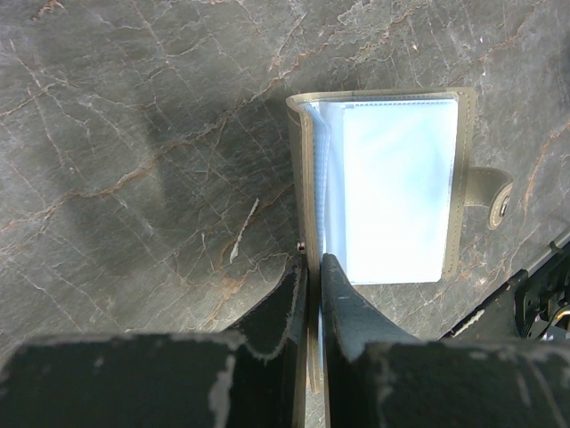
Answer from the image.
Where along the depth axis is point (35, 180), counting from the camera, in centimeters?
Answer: It's roughly 14.9 centimeters from the lens.
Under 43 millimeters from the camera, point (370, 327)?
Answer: No
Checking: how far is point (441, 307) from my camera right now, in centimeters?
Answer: It's roughly 29.9 centimeters from the lens.
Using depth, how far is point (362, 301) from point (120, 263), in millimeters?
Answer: About 116 millimeters.
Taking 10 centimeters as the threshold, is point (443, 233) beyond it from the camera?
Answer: Yes
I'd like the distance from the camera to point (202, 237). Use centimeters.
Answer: The depth is 18.6 centimeters.
